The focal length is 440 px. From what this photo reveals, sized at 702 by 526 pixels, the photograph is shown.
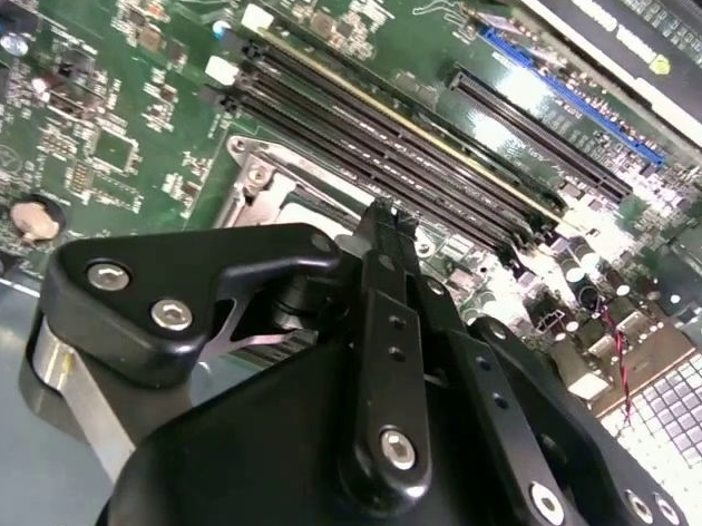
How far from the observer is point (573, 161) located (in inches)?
6.77

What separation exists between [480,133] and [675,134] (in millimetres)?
79

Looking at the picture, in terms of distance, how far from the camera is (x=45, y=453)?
7.24 inches

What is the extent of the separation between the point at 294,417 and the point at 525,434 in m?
0.040

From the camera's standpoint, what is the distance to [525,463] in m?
0.069

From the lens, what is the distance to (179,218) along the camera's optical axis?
0.202m

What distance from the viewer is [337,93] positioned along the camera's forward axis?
166mm

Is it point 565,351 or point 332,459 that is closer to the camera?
point 332,459

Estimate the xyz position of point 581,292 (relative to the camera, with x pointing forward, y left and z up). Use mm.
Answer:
(205, -107, -14)

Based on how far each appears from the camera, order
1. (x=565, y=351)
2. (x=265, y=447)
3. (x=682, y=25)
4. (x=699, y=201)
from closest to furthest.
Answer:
(x=265, y=447) < (x=682, y=25) < (x=699, y=201) < (x=565, y=351)

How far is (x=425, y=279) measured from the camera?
12.5cm

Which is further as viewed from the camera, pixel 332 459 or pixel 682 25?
pixel 682 25

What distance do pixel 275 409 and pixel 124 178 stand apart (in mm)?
163

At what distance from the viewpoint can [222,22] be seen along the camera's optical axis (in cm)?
15.0

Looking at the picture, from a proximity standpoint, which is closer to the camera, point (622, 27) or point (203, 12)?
point (622, 27)

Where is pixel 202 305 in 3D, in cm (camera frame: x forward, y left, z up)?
(7.6, 2.6, -0.7)

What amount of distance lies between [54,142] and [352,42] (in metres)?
0.131

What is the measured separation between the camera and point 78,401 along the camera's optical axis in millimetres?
72

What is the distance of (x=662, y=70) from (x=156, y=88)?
0.165 m

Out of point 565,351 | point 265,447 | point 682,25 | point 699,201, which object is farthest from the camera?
point 565,351

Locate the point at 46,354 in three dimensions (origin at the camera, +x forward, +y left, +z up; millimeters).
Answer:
(75, 52, -16)

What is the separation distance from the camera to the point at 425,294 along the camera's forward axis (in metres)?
0.117
